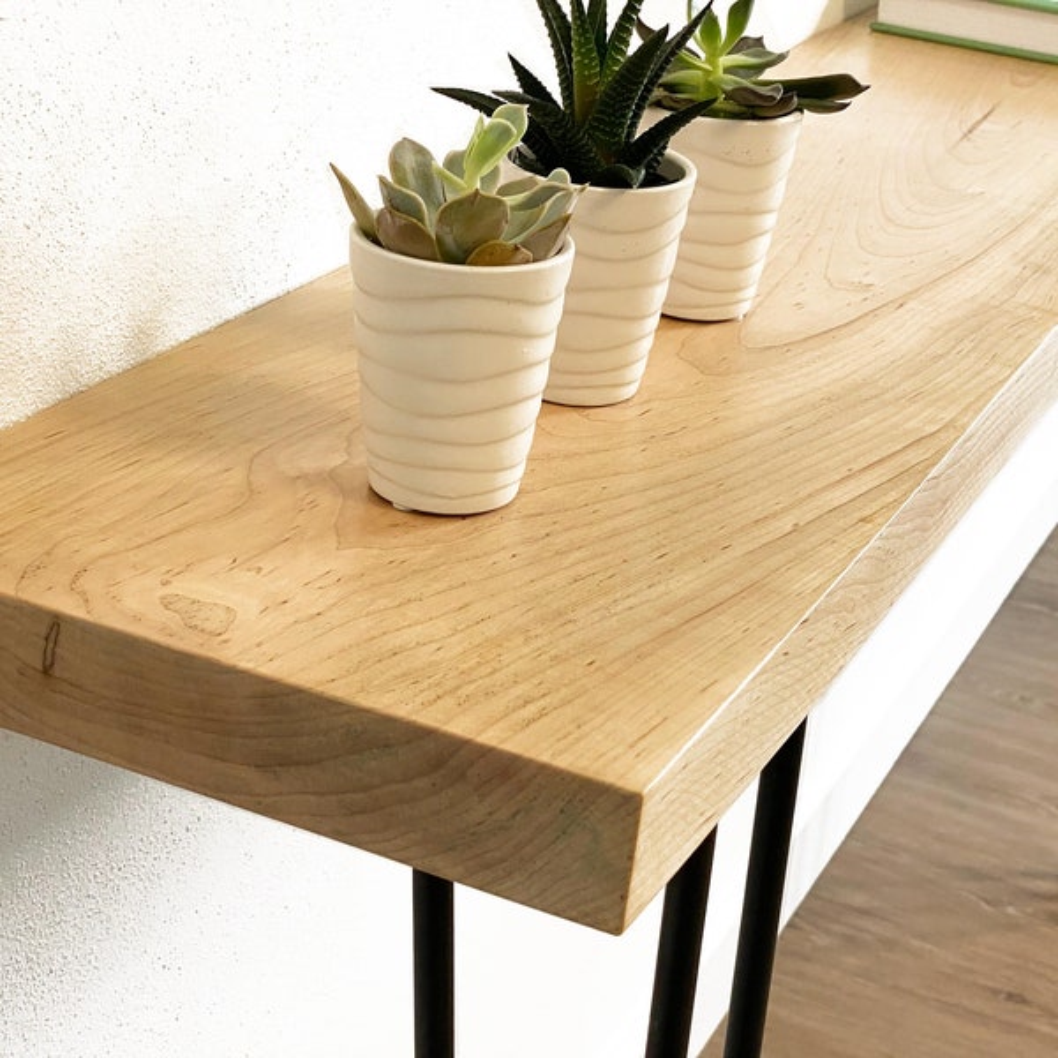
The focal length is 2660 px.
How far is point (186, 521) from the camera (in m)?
0.771
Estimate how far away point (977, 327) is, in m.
0.966
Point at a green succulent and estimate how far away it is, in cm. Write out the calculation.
Pixel: (468, 201)
Opposite edges: (346, 201), (575, 200)
Apparent size = √((575 - 346)² + (201 - 200)²) = 229 px
Physical size ≈ 6.6 cm
Depth = focal length × physical size / apparent size = 2660 × 6.6 / 229 = 76.7 cm
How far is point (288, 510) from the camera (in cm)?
78.4
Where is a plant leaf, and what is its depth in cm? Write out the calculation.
Pixel: (623, 97)
Opposite edges: (600, 152), (656, 30)
Apparent size = √((656 - 600)² + (152 - 30)²) = 134 px
Physical size ≈ 4.2 cm
Depth = focal length × physical size / apparent size = 2660 × 4.2 / 134 = 83.4 cm
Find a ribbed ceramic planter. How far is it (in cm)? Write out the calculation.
Pixel: (452, 374)
Opposite edges: (441, 512), (459, 265)
Apparent size = √((459 - 441)² + (512 - 265)²) = 248 px
Physical size ≈ 7.2 cm
Depth = focal length × physical size / apparent size = 2660 × 7.2 / 248 = 77.2 cm
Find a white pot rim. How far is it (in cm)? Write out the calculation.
Pixel: (450, 267)
Opposite edges: (350, 237), (572, 254)
Apparent size = √((572 - 350)² + (254 - 237)²) = 223 px
Physical size ≈ 6.4 cm
Depth = focal length × physical size / apparent size = 2660 × 6.4 / 223 = 76.3 cm
